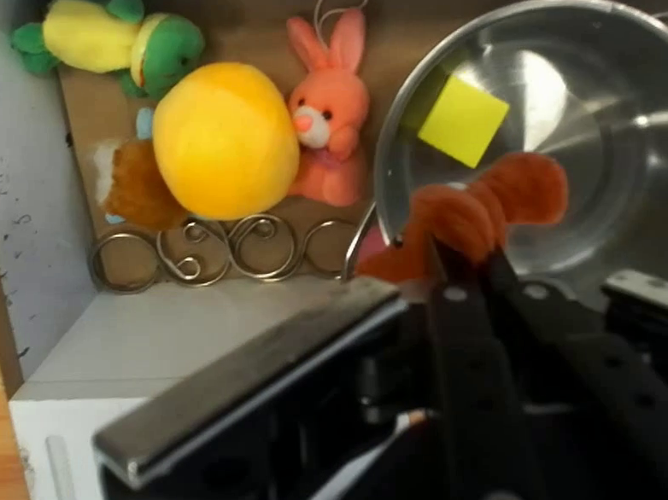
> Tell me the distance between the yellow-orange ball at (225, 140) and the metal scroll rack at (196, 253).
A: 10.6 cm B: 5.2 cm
A
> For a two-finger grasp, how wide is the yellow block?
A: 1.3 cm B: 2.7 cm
B
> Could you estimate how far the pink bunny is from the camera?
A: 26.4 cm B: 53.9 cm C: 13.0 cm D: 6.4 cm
A
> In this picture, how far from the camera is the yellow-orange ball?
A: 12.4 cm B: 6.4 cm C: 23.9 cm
C
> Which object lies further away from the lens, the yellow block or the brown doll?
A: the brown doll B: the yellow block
B
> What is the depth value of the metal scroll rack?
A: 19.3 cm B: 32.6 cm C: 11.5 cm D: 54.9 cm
B
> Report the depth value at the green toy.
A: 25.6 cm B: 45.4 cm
A
